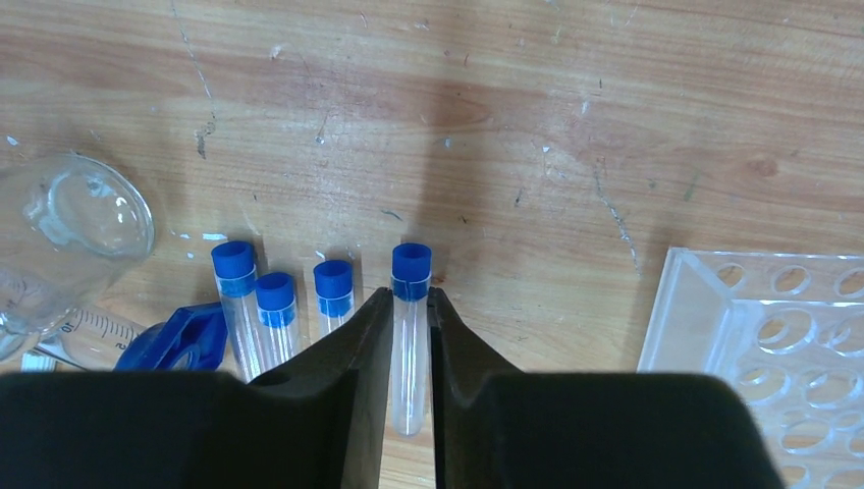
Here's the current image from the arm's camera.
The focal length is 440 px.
1. One statement says the blue cap at <232, 255> is right of the image centre; another says it is left. Which should be rejected, the second or the first?
the first
2. One person says the blue cap at <232, 255> is left of the tube at <412, 255> in the camera view; another says right. Which word did the correct person use: right or left?
left
